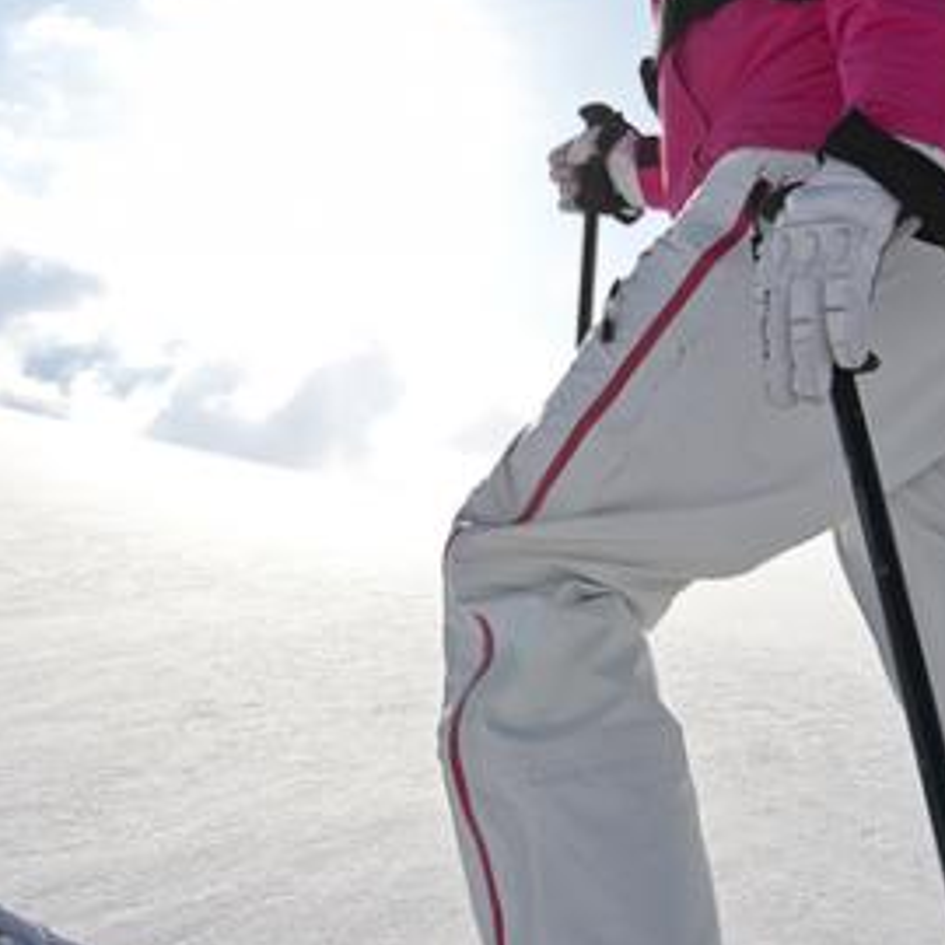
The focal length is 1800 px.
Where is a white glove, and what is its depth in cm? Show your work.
Pixel: (824, 278)
Edges: (782, 407), (848, 162)
Apparent span = sqrt((848 - 782)^2 + (407 - 162)^2) = 254 px
Physical span ≈ 16.6 cm
Depth = focal length * physical span / apparent span = 1800 * 16.6 / 254 = 117.6 cm
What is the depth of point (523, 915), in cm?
124.7
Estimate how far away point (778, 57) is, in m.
1.36
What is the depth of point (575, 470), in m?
1.27
